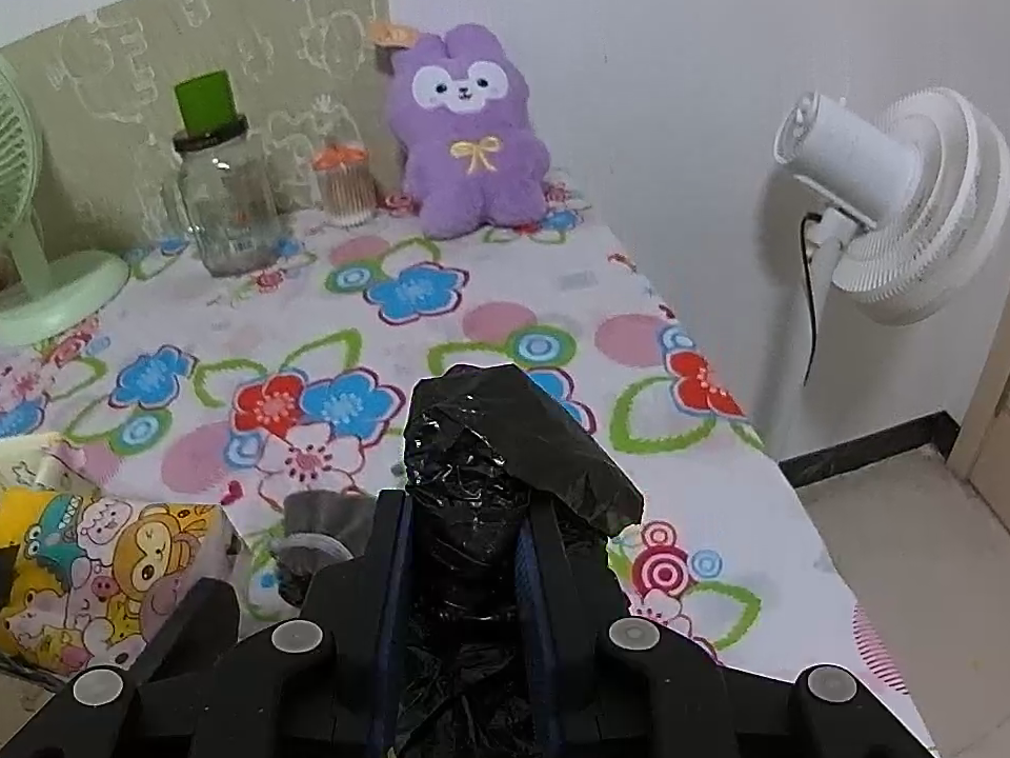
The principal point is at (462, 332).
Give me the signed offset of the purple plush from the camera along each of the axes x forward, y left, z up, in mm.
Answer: (565, -18, 168)
